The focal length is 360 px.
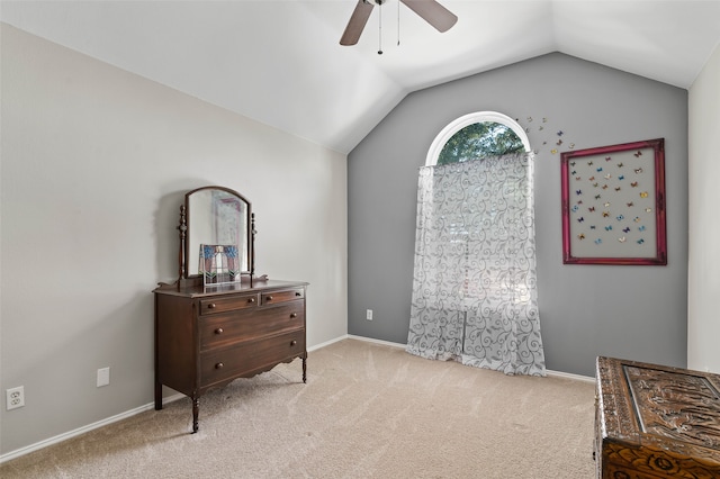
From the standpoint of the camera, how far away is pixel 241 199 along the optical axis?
3213 millimetres

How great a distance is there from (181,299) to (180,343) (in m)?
0.30

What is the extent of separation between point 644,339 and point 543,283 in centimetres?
83

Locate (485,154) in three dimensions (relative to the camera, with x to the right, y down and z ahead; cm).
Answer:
(134, -91, 380)

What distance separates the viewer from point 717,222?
208 centimetres

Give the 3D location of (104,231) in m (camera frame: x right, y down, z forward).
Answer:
(-1.71, -0.06, 2.37)

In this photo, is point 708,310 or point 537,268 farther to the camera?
point 537,268

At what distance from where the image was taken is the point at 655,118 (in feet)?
9.35

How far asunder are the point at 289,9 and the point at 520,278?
3.00 m

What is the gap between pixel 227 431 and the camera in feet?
7.43

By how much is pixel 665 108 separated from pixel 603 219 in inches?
37.7

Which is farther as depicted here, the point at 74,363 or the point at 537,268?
the point at 537,268

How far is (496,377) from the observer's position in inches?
126

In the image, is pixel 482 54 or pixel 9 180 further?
pixel 482 54

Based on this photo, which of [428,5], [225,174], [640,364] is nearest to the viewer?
[640,364]

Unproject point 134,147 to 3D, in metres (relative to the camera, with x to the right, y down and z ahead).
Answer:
(-1.61, -0.65, 2.54)

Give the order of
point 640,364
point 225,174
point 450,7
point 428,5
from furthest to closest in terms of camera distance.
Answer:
1. point 225,174
2. point 450,7
3. point 428,5
4. point 640,364

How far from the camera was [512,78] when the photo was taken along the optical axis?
3.52 meters

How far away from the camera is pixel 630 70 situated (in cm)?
287

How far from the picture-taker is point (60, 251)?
7.14 ft

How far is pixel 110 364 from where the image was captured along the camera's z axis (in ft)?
7.84

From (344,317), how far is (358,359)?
0.91 m

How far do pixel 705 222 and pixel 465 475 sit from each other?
2195mm
